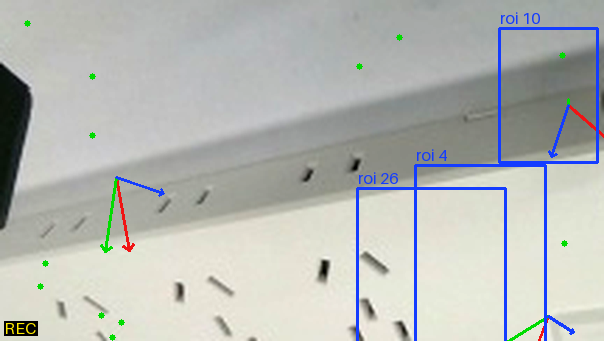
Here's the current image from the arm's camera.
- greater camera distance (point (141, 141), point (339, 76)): point (141, 141)
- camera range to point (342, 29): 0.144 m
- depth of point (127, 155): 0.177 m
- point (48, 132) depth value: 0.181 m
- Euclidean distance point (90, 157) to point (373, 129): 0.084 m
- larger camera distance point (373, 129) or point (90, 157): point (90, 157)
